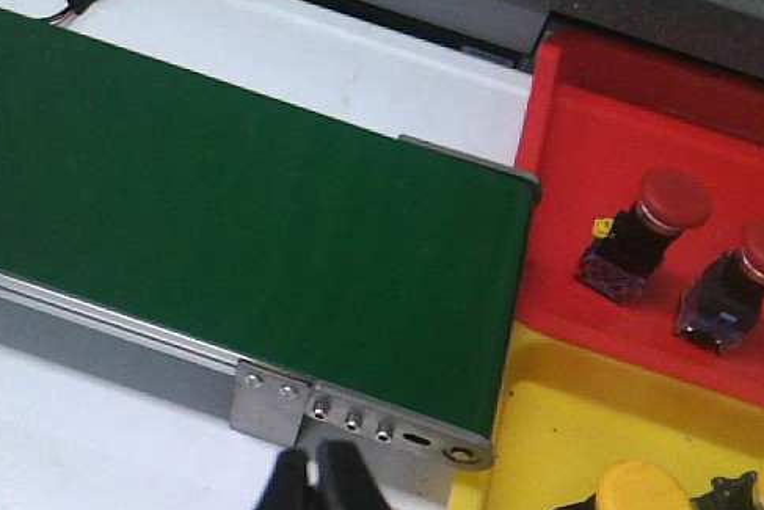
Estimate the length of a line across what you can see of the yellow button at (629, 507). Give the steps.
Physical span ≈ 3.7 cm
Opposite edges: (595, 507), (691, 507)
Span in pixels = 691 − 595 = 96 px
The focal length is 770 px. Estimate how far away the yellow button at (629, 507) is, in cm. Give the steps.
Distance = focal length × physical span ÷ span in pixels = 770 × 3.7 ÷ 96 = 29.7 cm
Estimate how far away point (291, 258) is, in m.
0.352
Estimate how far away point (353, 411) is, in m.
0.322
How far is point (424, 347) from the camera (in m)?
0.336
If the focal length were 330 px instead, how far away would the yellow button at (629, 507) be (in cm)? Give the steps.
Distance = focal length × physical span ÷ span in pixels = 330 × 3.7 ÷ 96 = 12.7 cm
